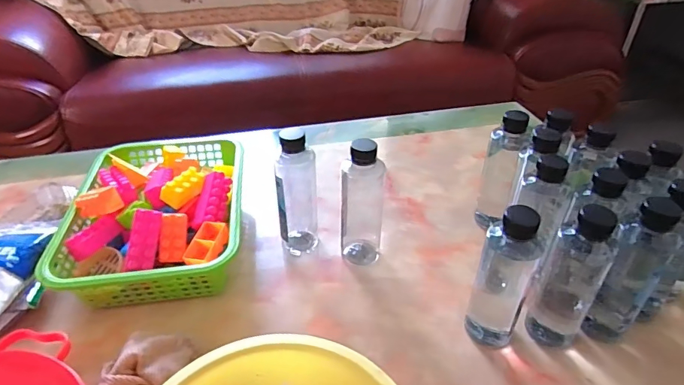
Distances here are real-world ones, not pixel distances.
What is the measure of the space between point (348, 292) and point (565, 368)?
255 millimetres

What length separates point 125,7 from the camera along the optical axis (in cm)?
151.9

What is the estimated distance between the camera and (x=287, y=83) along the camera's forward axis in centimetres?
132.2

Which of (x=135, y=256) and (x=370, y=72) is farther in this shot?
(x=370, y=72)

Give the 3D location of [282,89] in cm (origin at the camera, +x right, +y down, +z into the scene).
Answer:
(-17.9, -30.7, 130.9)

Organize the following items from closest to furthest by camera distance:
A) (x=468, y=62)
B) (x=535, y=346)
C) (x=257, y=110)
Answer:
(x=535, y=346)
(x=257, y=110)
(x=468, y=62)

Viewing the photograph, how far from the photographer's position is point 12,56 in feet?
3.829

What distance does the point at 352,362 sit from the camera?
0.415 meters

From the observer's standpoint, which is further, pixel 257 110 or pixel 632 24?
pixel 632 24

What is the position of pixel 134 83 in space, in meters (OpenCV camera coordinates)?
(-0.608, -0.321, 1.285)

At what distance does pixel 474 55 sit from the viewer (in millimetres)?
1458

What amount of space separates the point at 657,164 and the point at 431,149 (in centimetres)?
38.8

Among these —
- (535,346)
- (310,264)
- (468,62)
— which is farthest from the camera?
(468,62)

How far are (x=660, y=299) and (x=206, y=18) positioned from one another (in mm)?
1580

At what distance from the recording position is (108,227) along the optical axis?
55.0cm

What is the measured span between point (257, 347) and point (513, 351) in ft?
0.922

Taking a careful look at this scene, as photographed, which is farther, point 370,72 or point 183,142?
point 370,72

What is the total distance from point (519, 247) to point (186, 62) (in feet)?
4.220

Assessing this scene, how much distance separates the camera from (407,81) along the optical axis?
1370 millimetres

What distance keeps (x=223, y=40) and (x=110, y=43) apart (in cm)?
36.3

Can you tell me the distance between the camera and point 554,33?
54.39 inches

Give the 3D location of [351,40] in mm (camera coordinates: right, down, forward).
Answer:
(30, -490, 1417)

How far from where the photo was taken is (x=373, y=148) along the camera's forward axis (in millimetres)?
512
